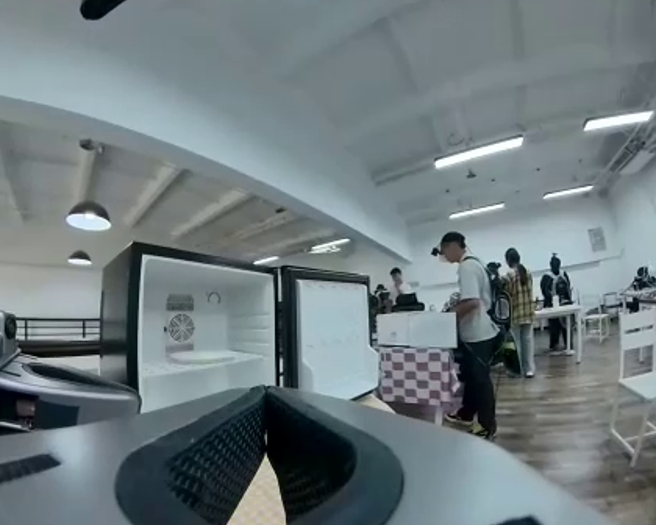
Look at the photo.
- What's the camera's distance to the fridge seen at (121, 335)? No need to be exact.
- 0.3 m.
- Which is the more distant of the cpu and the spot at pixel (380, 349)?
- Cpu not visible.
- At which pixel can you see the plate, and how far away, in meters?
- (200, 358), 0.5 m
